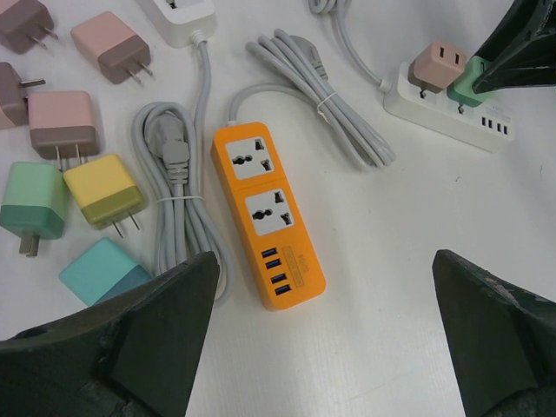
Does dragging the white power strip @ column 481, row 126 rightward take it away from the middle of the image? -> yes
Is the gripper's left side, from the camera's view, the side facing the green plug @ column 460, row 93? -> no
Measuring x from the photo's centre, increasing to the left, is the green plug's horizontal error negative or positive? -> negative
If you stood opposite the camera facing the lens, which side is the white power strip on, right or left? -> left
